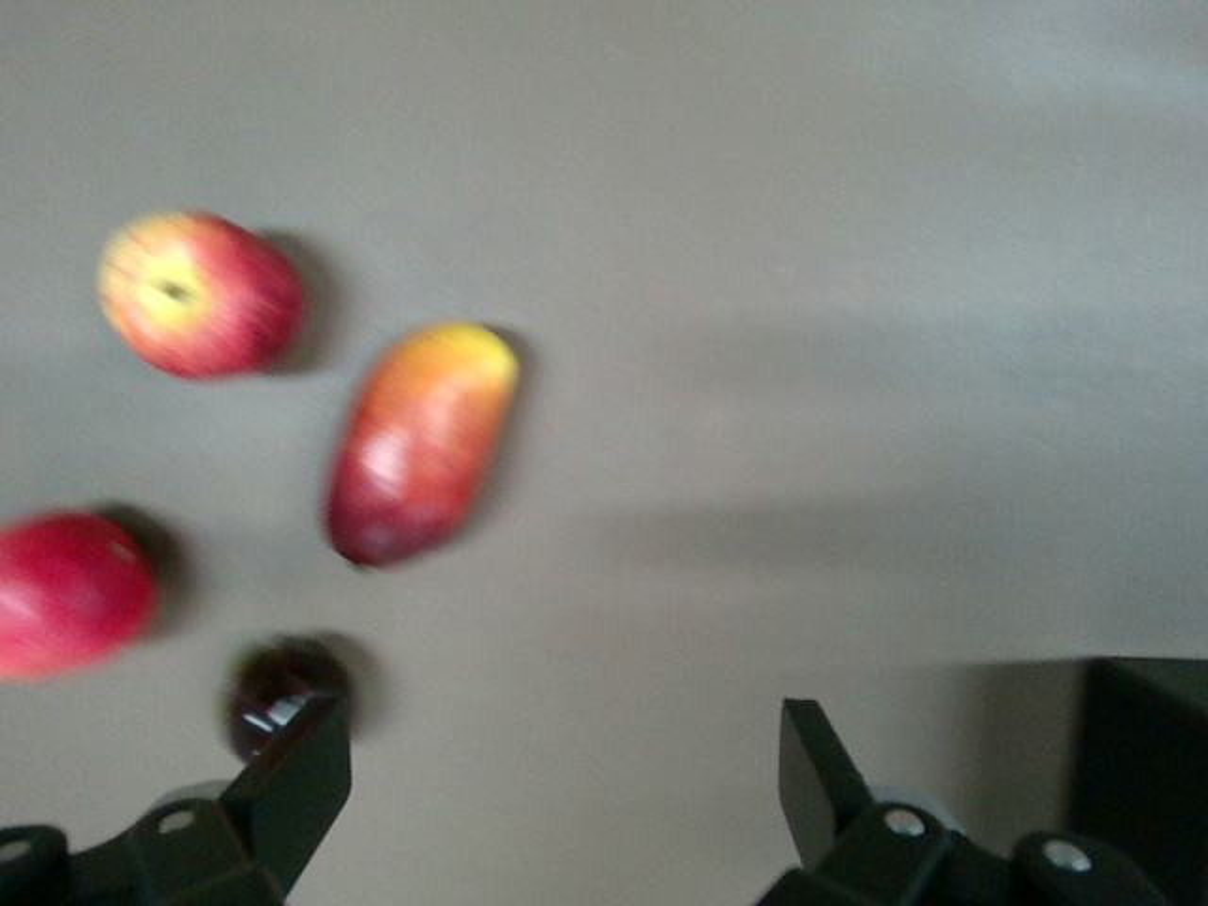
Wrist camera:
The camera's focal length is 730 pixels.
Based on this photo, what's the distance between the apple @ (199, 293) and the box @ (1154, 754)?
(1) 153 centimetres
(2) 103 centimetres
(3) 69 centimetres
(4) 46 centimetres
4
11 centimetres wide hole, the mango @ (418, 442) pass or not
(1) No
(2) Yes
2
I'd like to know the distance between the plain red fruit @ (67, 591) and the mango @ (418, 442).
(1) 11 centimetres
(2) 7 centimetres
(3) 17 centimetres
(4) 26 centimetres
3
